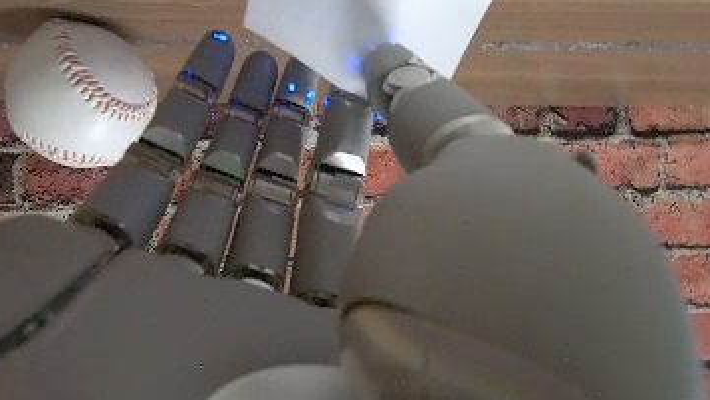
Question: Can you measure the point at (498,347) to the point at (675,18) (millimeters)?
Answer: The distance is about 268 millimeters.

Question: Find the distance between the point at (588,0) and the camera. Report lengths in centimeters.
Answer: It's roughly 21.3 centimeters from the lens.

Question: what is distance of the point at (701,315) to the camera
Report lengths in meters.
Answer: I'd say 0.624 meters.

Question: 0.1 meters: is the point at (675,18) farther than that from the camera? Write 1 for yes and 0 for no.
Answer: 1

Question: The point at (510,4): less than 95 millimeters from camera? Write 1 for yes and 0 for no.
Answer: 0

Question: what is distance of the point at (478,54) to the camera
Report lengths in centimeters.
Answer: Roughly 30.4 centimeters.

